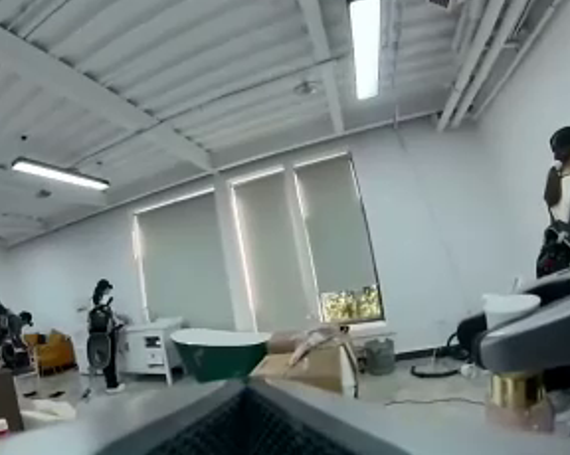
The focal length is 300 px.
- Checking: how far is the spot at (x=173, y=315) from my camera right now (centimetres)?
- Looks like 411.4 cm.
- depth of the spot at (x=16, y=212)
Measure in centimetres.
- It's roughly 376.4 cm from the lens.
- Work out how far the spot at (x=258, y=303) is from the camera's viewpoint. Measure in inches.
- Roughly 154.6 in.
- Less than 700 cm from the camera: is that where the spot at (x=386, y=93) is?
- Yep
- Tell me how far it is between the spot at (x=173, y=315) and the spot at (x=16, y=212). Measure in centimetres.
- Somewhere around 322.7 cm.
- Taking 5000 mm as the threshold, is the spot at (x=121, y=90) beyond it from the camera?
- Nope
